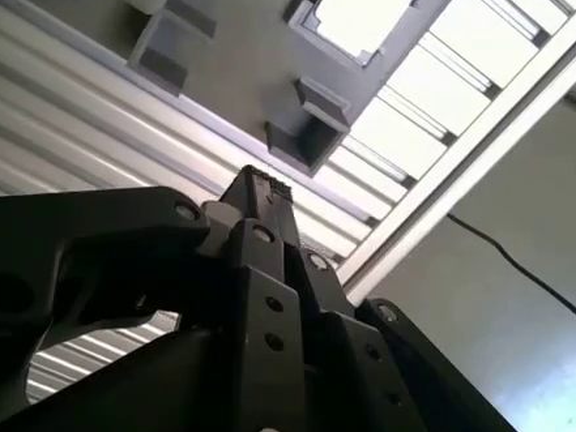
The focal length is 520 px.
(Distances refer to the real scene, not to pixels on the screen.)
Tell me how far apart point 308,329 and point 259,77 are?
0.241 m

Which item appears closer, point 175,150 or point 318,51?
point 318,51

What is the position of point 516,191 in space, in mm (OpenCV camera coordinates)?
(584, -64, 1381)

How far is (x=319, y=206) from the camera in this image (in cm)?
37.9

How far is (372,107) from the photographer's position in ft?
1.123

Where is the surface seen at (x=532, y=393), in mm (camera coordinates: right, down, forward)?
(831, 608, 1836)

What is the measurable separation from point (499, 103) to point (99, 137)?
10.41 inches

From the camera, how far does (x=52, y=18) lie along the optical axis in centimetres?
29.3

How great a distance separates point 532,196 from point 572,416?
39.68 inches

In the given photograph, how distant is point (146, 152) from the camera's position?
34.3 centimetres

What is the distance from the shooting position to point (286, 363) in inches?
3.12

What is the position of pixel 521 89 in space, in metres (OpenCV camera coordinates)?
(0.150, -0.082, 0.346)

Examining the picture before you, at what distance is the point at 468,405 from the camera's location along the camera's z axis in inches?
3.75

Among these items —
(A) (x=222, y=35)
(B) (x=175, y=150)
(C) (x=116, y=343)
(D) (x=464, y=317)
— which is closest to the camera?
(A) (x=222, y=35)

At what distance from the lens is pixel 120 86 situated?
318mm

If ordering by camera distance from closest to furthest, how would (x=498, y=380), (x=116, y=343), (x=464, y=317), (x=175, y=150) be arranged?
1. (x=175, y=150)
2. (x=116, y=343)
3. (x=464, y=317)
4. (x=498, y=380)

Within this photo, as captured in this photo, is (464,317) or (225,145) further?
(464,317)

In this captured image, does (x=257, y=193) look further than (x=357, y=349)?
Yes

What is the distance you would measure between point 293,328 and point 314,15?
9.54 inches

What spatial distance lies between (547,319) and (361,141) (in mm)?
1534

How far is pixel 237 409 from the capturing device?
0.217ft

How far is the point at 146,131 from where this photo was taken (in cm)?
33.5

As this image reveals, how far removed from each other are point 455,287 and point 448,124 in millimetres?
1274
